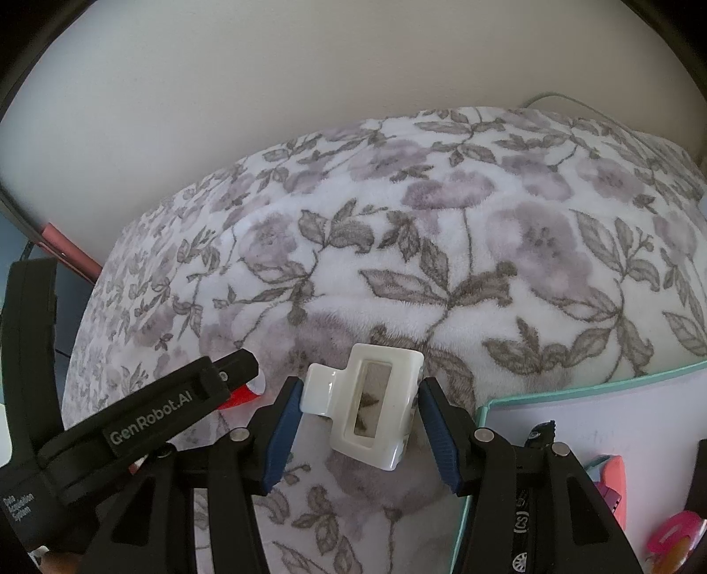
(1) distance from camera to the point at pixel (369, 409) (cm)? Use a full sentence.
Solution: The camera sees the point at pixel (369, 409) at a depth of 12.8 cm.
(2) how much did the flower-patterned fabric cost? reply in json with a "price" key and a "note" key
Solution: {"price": null, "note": "can't tell the price from a photo"}
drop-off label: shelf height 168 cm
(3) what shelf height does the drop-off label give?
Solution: 168 cm
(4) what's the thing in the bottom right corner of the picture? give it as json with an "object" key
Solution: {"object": "a light container with a teal rim, with a few small items inside"}
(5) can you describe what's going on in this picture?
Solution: a black gripper with blue-grey fingertips is around a small glossy white plastic piece, above a soft white fabric with purple-grey flowers and leaves. at the lower right there's a light container with a teal rim holding some colorful and black items. a plain pale wall fills the background.
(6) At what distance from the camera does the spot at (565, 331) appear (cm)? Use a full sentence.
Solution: The picture puts the spot at (565, 331) at a depth of 11.6 cm.
